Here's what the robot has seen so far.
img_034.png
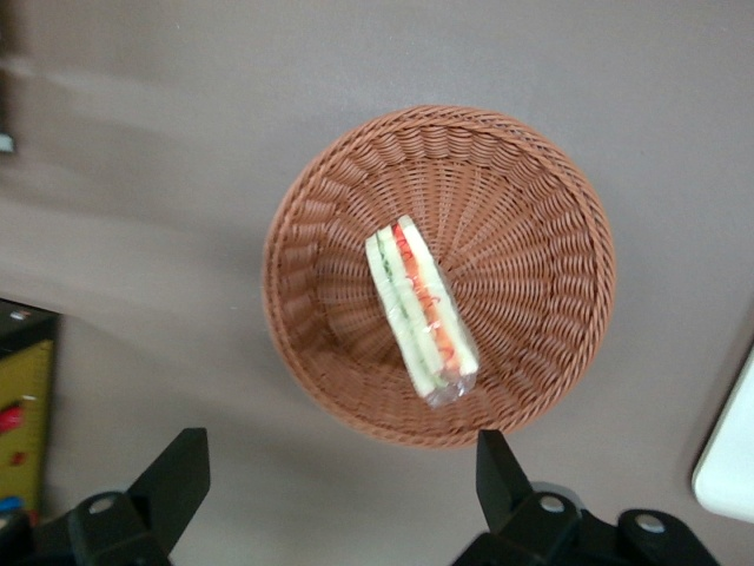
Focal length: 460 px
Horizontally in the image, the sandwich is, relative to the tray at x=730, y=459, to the left.
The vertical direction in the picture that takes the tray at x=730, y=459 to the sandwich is up.
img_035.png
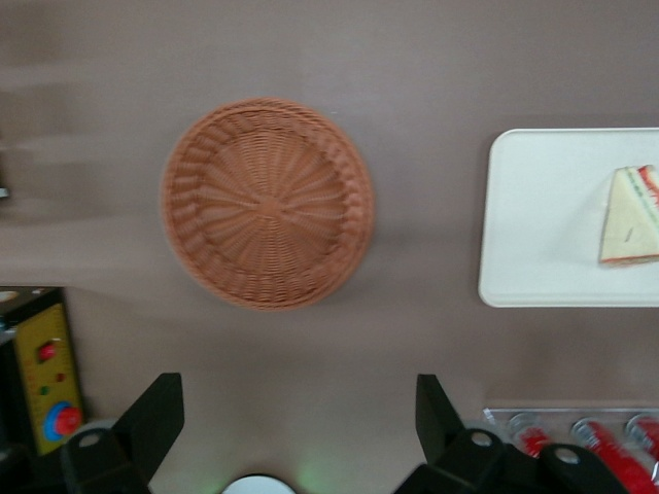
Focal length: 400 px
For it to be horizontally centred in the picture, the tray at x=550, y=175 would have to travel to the left.
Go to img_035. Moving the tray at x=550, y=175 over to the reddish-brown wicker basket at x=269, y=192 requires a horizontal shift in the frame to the left.
